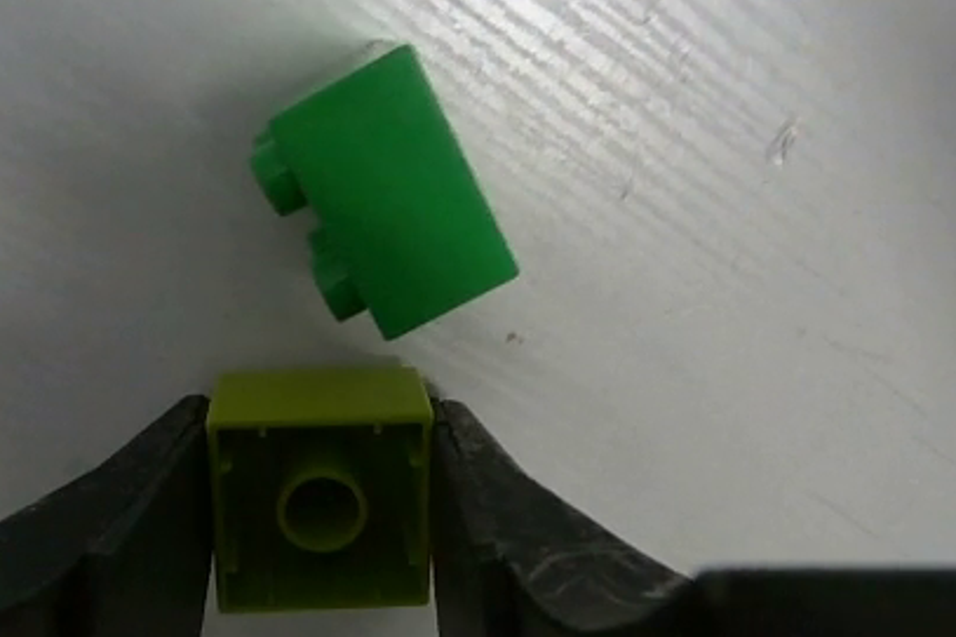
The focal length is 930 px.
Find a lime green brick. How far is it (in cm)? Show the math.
Position in the image: (318, 450)
Opposite edges: (317, 369), (325, 607)
Apparent span = sqrt((325 - 317)^2 + (607 - 369)^2) = 238 px
True span ≈ 3.6 cm
Distance = focal length * true span / apparent span = 930 * 3.6 / 238 = 14.1 cm
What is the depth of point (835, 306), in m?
0.154
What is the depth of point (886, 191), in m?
0.149
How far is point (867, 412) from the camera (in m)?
0.160
